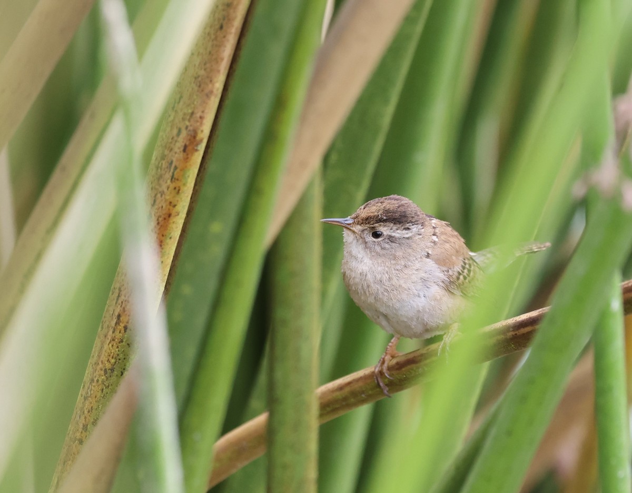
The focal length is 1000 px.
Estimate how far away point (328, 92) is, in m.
0.297
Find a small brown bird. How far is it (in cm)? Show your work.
Location: (411, 271)
Endpoints: (322, 220), (467, 299)
Size in pixels = √((467 − 322)² + (299 − 220)²) = 165 px
Real size ≈ 6.7 cm
Distance from the camera = focal length × real size / size in pixels = 1000 × 6.7 / 165 = 40.6 cm
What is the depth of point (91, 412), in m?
0.295
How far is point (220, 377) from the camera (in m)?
0.273
